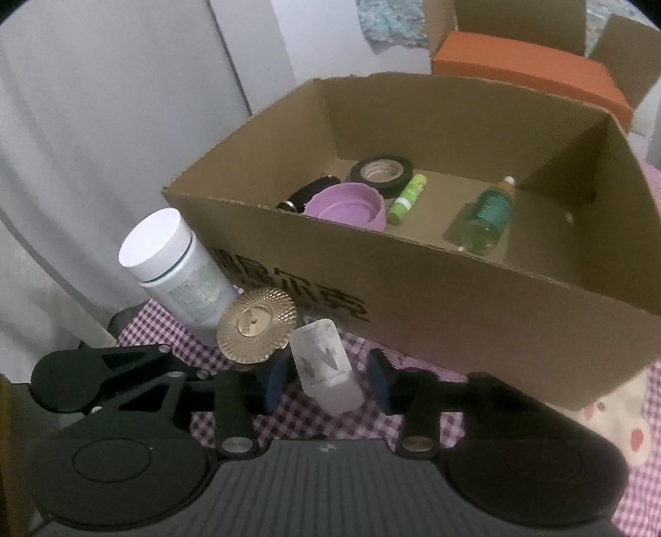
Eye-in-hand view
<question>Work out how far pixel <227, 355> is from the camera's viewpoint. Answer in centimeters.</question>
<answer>It's 18.5 cm away.</answer>
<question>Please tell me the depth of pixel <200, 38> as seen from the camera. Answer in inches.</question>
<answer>It's 31.4 in away.</answer>
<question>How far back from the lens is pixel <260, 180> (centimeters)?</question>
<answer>The depth is 27.8 cm.</answer>
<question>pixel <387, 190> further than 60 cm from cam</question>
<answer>no</answer>
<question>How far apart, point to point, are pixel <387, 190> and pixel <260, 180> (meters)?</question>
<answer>roughly 0.123 m</answer>
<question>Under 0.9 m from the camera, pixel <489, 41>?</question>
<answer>yes</answer>
